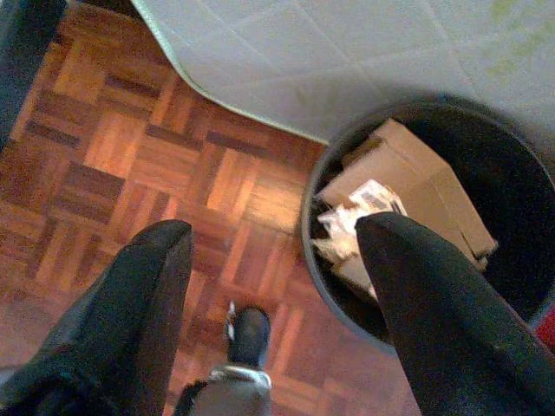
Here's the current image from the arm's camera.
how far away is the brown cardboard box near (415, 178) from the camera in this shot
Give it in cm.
47.9 cm.
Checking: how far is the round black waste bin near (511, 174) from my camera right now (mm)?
431 mm.
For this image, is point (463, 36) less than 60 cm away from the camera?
Yep.
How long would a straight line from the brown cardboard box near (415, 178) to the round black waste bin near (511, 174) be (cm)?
11.1 cm.
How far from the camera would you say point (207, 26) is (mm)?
448 mm.
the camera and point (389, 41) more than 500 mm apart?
Nope.
